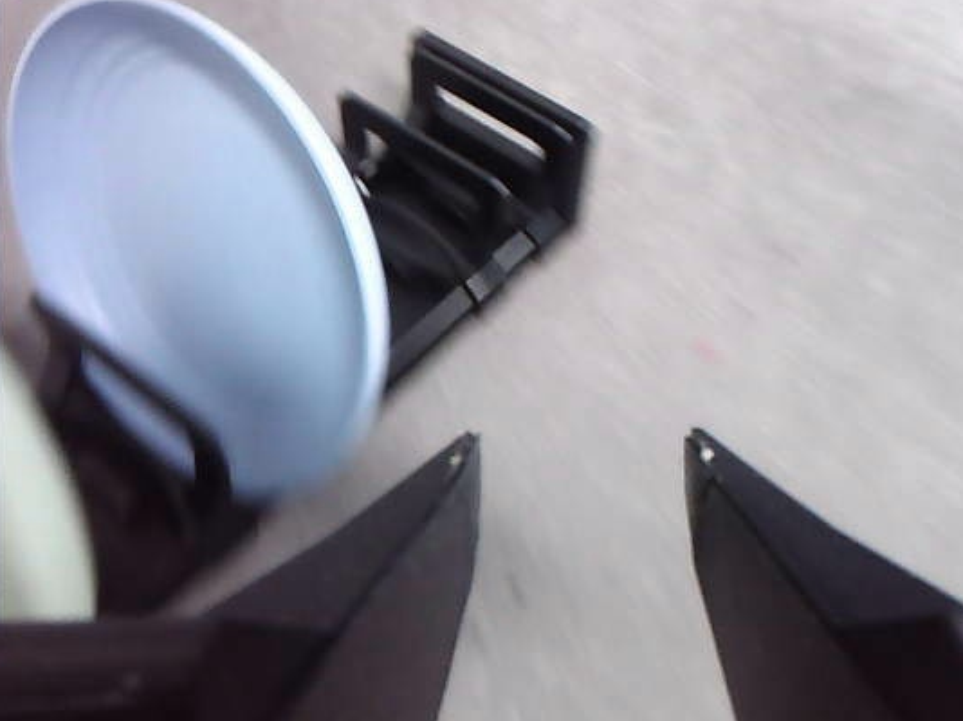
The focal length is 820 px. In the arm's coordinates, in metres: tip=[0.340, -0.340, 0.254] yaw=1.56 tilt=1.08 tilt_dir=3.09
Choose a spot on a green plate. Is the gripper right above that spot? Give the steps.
Green plate: at (33, 507)
Going straight down, the gripper lands: below the image
Error right in the image ≈ -0.134 m
Error up in the image ≈ 0.030 m
Image right, in the arm's axes = (cos(yaw), sin(yaw)) = (cos(1.56), sin(1.56)) = (0.011, 1.000)
Image up, in the arm's axes = (-sin(yaw), cos(yaw)) = (-1.000, 0.011)
Move = error right × image right + error up × image up = -0.134 × (0.011, 1.000) + 0.030 × (-1.000, 0.011) = (-0.031, -0.134) m
New position = tip + move = (0.340, -0.340) + (-0.031, -0.134) = (0.309, -0.474) m
Distance to move = √((-0.031)² + (-0.134)²) = 0.138 m
Lined up (within 0.02 m)? 0.138 ≥ 0.02, so no
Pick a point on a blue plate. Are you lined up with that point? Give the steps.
Blue plate: at (190, 238)
Going straight down, the gripper lands: below the image
Error right in the image ≈ -0.148 m
Error up in the image ≈ 0.164 m
Image right, in the arm's axes = (cos(yaw), sin(yaw)) = (cos(1.56), sin(1.56)) = (0.011, 1.000)
Image up, in the arm's axes = (-sin(yaw), cos(yaw)) = (-1.000, 0.011)
Move = error right × image right + error up × image up = -0.148 × (0.011, 1.000) + 0.164 × (-1.000, 0.011) = (-0.166, -0.146) m
New position = tip + move = (0.340, -0.340) + (-0.166, -0.146) = (0.174, -0.486) m
Distance to move = √((-0.166)² + (-0.146)²) = 0.221 m
Lined up (within 0.02 m)? 0.221 ≥ 0.02, so no
